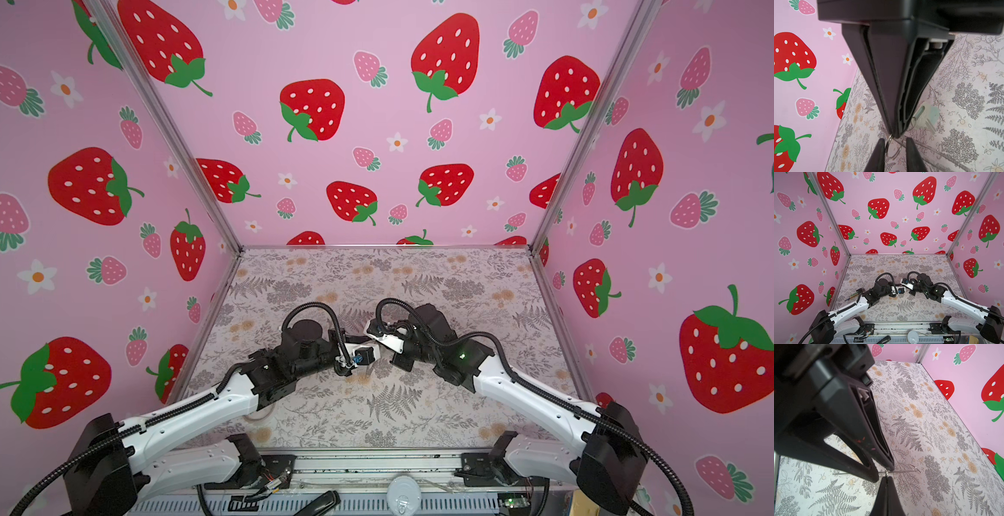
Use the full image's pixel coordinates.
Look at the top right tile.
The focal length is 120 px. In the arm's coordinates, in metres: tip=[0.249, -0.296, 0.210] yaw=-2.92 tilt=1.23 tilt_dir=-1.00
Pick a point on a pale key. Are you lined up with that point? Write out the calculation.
Pale key: pixel (925, 116)
Where the gripper would land if lowered straight down: (974, 156)
Offset right in the image ≈ -0.082 m
Offset up in the image ≈ 0.083 m
Image right, in the arm's axes = (cos(yaw), sin(yaw)) = (cos(-2.92), sin(-2.92)) = (-0.976, -0.220)
Image up, in the arm's axes = (-sin(yaw), cos(yaw)) = (0.220, -0.976)
Move = offset right × image right + offset up × image up = -0.082 × (-0.976, -0.220) + 0.083 × (0.220, -0.976) = (0.098, -0.063) m
Goal = tip + move = (0.249, -0.296) + (0.098, -0.063) = (0.347, -0.359) m
Distance to move = √(0.098² + (-0.063)²) = 0.117 m
Lined up (within 0.02 m)? 0.117 ≥ 0.02, so no
